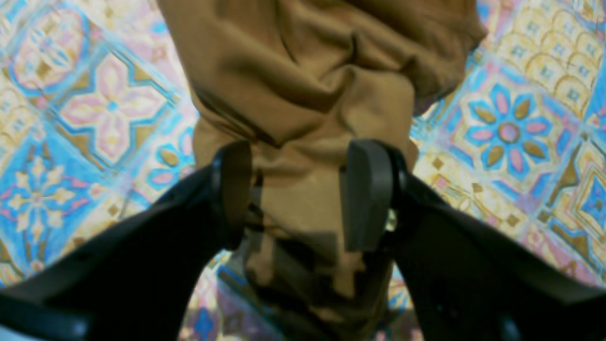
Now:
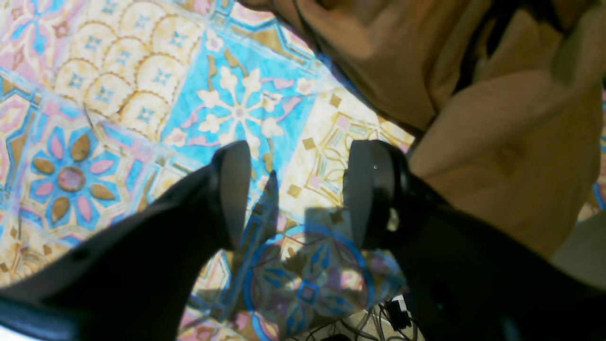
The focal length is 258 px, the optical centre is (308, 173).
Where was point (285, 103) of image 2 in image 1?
hidden
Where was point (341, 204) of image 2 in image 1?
hidden
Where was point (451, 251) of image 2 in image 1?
on the gripper
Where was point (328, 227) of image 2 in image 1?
hidden
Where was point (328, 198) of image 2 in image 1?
hidden
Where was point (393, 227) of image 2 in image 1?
on the gripper
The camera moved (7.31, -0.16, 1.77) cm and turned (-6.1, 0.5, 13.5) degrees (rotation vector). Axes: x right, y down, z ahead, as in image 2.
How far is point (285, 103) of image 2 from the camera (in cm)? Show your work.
Same point in image 1: hidden, so can't triangulate
Depth ≈ 17.8 cm
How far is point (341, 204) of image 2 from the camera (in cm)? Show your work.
Same point in image 1: hidden, so can't triangulate
Depth ≈ 17.6 cm
